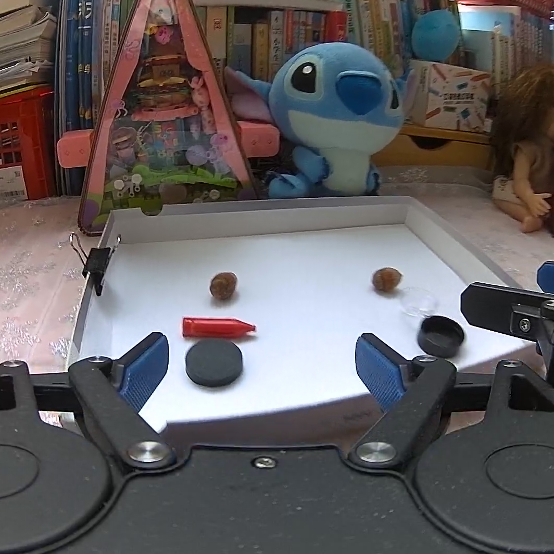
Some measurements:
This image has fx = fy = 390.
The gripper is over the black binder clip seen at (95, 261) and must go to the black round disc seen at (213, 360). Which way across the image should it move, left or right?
right
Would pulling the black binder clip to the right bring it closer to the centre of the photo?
yes
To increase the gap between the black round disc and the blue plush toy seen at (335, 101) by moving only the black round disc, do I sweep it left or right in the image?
left
